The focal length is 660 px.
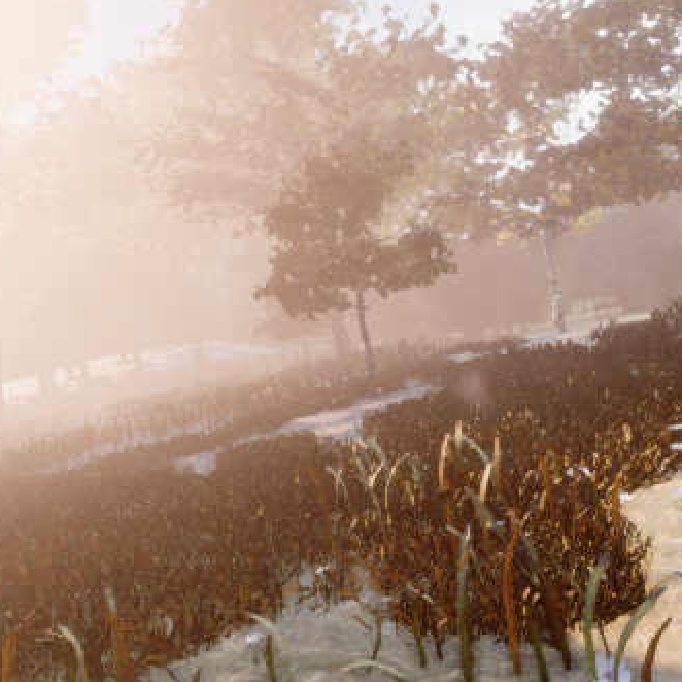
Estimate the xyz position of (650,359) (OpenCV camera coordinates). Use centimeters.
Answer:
(773, 40, 1680)

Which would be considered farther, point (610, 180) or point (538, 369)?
point (610, 180)

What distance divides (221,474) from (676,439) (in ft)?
28.1

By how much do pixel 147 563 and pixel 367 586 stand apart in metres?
3.72

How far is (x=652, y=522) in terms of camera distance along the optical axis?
7.21m

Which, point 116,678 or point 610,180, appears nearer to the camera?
point 116,678

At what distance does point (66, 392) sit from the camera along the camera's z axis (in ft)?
242

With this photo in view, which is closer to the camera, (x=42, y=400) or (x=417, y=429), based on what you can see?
(x=417, y=429)

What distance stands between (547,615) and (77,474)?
15.9 metres

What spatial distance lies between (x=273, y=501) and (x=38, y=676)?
4.63 m

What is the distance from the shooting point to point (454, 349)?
34.4 metres

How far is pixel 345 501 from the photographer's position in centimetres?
983

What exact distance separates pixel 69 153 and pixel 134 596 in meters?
47.8

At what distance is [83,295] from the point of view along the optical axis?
71494 millimetres

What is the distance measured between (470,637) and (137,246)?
196 feet

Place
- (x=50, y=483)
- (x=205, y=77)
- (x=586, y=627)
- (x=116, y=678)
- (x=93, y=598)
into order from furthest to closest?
(x=205, y=77)
(x=50, y=483)
(x=93, y=598)
(x=116, y=678)
(x=586, y=627)

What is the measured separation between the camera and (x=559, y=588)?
5520mm

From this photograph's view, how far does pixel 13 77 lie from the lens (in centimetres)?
4930

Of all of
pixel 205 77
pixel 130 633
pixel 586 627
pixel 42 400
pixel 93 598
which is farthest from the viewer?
pixel 42 400

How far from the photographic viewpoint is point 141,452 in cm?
2101

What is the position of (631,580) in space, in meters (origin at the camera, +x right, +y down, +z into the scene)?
(2.50, 2.04, 5.94)

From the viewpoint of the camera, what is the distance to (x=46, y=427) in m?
46.2

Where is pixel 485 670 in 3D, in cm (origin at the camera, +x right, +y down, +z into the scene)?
(105, 240, 509)
